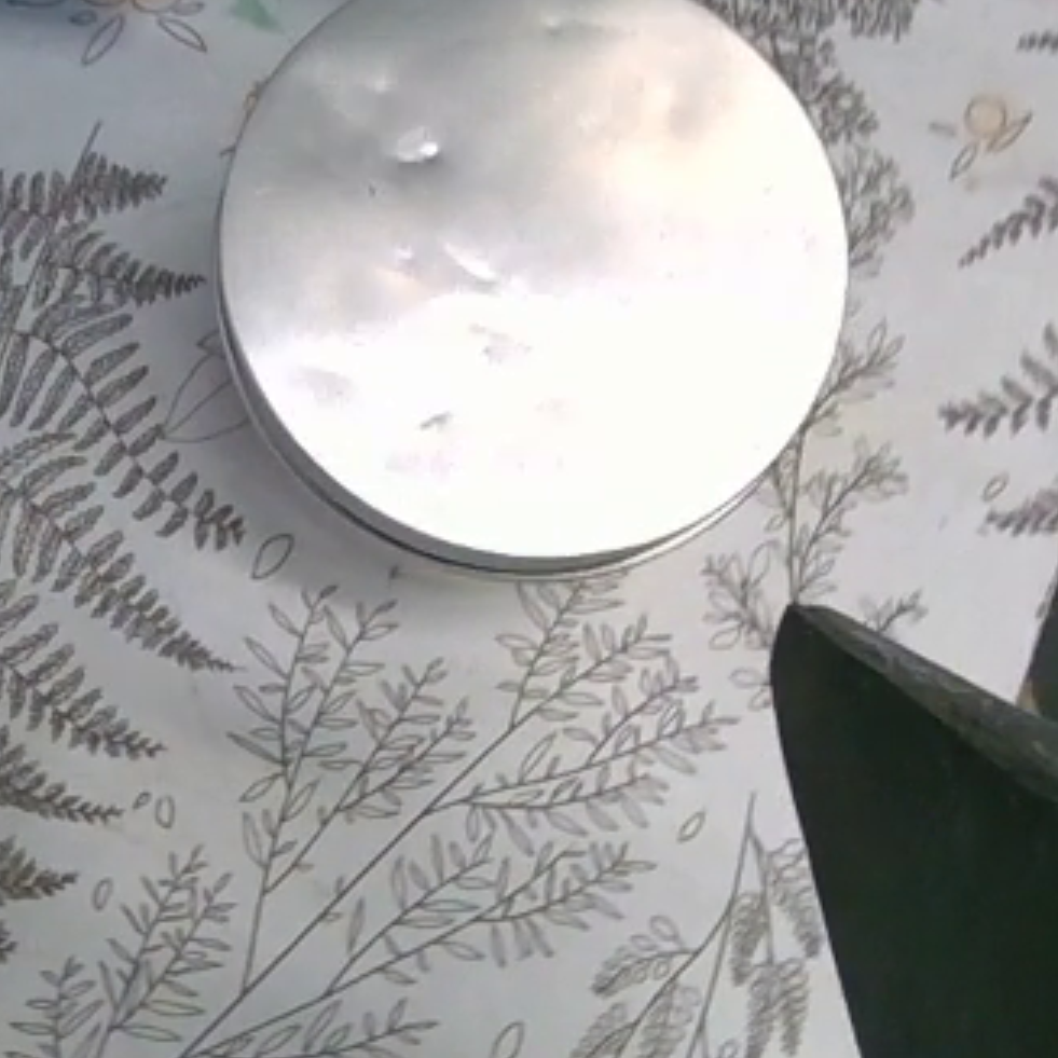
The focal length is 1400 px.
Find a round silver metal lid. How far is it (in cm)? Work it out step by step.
Location: (529, 205)
Endpoints: (221, 263), (846, 263)
Span in the image = 846 - 221 = 625 px
Actual span ≈ 8.0 cm
Depth = focal length · actual span / span in the image = 1400 · 8.0 / 625 = 17.9 cm
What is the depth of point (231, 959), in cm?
23.0
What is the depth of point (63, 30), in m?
0.251
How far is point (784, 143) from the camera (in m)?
0.181
